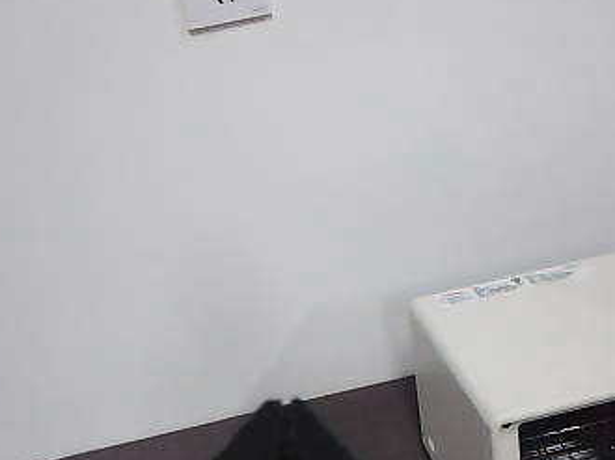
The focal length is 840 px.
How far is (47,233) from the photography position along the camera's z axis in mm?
898

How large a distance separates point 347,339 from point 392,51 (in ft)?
1.14

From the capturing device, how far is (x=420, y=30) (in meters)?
0.90

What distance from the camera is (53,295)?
92.5 cm

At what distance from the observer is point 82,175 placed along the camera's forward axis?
88.3cm

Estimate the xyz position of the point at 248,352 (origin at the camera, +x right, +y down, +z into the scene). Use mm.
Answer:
(-70, 148, 1005)

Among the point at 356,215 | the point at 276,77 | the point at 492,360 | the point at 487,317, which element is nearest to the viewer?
the point at 492,360

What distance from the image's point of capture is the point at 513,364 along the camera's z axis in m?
0.69

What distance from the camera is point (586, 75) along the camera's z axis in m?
0.96

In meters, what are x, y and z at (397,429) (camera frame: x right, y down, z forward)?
(0.104, 0.229, 0.967)

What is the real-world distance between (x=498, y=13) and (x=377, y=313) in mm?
367

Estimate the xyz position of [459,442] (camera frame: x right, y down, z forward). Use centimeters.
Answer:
(13.3, 18.6, 73.9)

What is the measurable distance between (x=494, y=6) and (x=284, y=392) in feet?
1.67

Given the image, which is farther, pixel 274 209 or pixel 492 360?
pixel 274 209

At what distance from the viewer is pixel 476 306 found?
78.4 cm

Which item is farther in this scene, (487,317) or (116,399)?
(116,399)

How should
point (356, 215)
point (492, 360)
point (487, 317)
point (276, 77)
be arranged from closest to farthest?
point (492, 360) → point (487, 317) → point (276, 77) → point (356, 215)

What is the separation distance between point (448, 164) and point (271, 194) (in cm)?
20.4

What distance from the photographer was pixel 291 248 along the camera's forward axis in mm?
964

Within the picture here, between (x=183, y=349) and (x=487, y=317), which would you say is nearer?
(x=487, y=317)

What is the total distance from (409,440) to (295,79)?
41.7cm

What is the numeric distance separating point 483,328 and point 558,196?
1.050 ft

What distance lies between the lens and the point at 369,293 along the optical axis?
1008 mm
